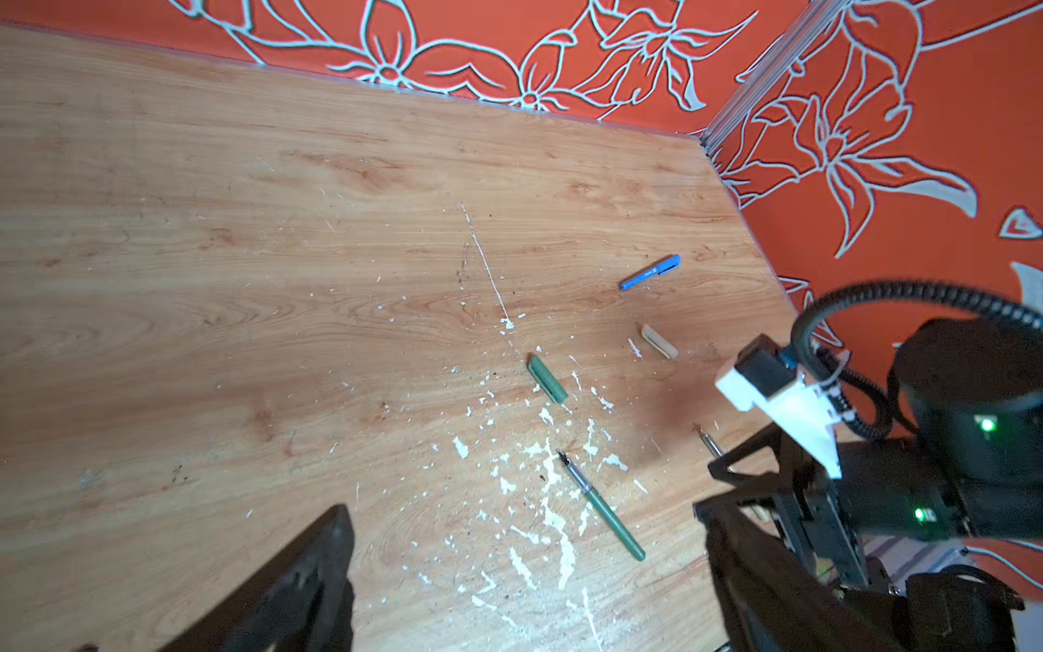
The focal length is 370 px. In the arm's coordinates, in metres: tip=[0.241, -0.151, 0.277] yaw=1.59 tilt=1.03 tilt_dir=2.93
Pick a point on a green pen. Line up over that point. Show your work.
Green pen: at (588, 490)
Where the gripper would land: (415, 536)
Gap right in the image ≈ 0.167 m
Gap up in the image ≈ 0.038 m
Image right, in the arm's axes = (cos(yaw), sin(yaw)) = (cos(1.59), sin(1.59)) = (-0.019, 1.000)
Image up, in the arm's axes = (-sin(yaw), cos(yaw)) = (-1.000, -0.019)
Move = gap right × image right + gap up × image up = 0.167 × (-0.019, 1.000) + 0.038 × (-1.000, -0.019) = (-0.041, 0.166) m
New position = tip + move = (0.241, -0.151) + (-0.041, 0.166) = (0.200, 0.015) m
Length of the move = √((-0.041)² + 0.166²) = 0.171 m
Lined up before the move (within 0.02 m)? 0.171 ≥ 0.02, so no
